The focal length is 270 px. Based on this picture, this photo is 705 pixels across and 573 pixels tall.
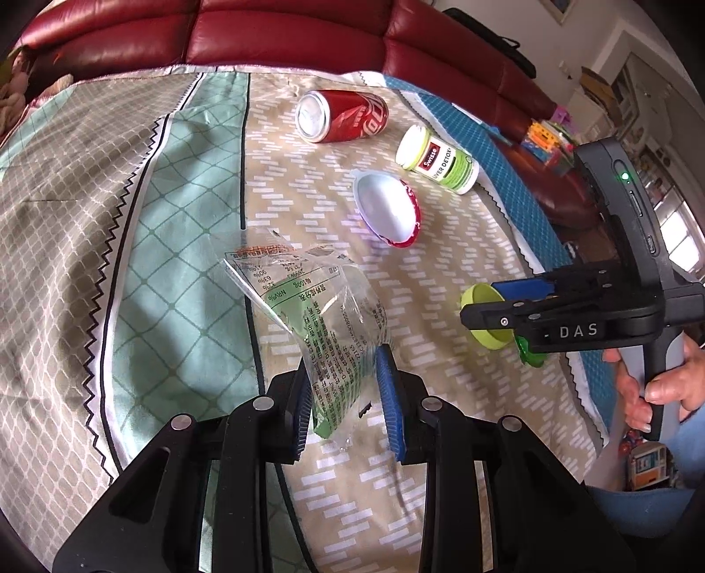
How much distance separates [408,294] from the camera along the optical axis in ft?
0.601

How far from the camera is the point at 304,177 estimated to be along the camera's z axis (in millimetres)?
217

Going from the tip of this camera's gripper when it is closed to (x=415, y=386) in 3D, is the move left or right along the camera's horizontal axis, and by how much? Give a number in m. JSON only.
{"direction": "right", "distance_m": 0.024}

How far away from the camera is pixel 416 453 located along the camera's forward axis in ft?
0.197

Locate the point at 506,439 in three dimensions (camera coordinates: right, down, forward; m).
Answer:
(0.043, 0.040, 0.054)

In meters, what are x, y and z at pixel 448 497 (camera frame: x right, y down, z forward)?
(0.021, 0.043, 0.040)

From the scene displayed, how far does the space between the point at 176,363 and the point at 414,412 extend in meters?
0.108

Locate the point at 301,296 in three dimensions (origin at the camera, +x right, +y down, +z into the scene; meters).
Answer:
(-0.016, 0.004, 0.101)

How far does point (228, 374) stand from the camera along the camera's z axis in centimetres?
11.6

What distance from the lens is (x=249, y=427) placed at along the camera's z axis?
2.43 inches

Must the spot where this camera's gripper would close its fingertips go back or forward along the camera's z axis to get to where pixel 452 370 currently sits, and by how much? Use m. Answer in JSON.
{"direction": "forward", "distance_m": 0.028}

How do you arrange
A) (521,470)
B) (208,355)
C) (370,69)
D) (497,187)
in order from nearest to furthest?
(521,470), (208,355), (497,187), (370,69)

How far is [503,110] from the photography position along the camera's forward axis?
3.472ft

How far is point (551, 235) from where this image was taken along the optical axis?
0.347 m

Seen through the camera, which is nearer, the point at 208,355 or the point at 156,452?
the point at 156,452

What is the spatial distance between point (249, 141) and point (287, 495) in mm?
277

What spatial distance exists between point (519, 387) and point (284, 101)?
1.235 feet

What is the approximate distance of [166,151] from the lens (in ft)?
0.566

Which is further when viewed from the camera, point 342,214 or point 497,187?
point 497,187

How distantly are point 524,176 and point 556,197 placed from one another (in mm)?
355

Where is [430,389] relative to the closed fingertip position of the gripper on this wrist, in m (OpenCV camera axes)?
(0.051, 0.026, 0.015)

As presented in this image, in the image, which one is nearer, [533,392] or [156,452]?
[156,452]

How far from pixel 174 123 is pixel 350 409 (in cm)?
28.0

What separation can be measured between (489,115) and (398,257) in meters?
1.417

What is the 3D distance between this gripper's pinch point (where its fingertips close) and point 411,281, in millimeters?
87

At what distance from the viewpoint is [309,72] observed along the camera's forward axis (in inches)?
15.59

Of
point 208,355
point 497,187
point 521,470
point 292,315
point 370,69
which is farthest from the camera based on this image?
point 370,69
